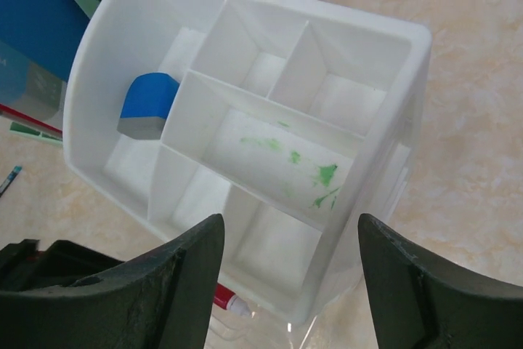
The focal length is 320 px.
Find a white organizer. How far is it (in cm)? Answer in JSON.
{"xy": [287, 142], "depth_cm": 22.4}
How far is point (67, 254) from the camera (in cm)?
25.2
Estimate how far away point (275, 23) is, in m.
0.199
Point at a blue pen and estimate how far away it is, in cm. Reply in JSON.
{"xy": [13, 174], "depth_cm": 61.3}
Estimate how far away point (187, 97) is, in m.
0.206
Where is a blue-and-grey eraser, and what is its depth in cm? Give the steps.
Pixel: (152, 90)
Endpoints: (134, 138), (159, 72)
Size in the image = √((159 - 134)² + (138 - 72)²) = 71 px
Real size ≈ 5.7 cm
Depth = focal length × real size / size in the image = 320 × 5.7 / 71 = 25.7 cm
